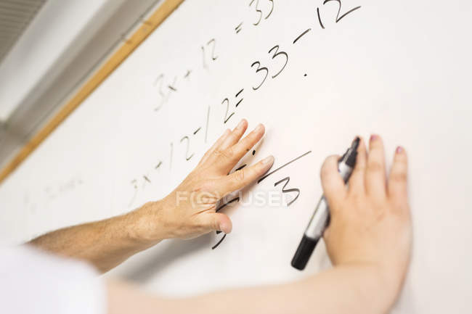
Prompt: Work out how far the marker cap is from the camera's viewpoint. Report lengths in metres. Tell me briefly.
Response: Maybe 0.456 m.

